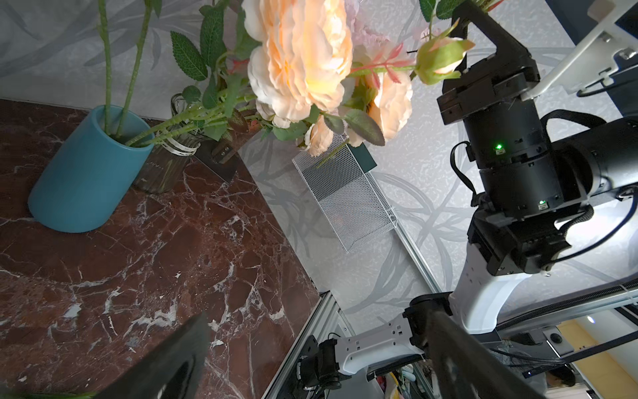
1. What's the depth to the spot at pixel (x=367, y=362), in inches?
20.5 inches
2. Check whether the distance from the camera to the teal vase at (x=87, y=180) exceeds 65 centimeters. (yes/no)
no
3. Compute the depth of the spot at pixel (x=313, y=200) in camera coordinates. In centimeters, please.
87.3 centimeters
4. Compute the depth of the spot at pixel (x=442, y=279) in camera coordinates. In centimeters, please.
74.6 centimeters
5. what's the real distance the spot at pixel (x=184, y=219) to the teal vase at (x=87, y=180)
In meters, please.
0.253 meters
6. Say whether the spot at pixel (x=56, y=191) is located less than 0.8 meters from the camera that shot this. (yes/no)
yes
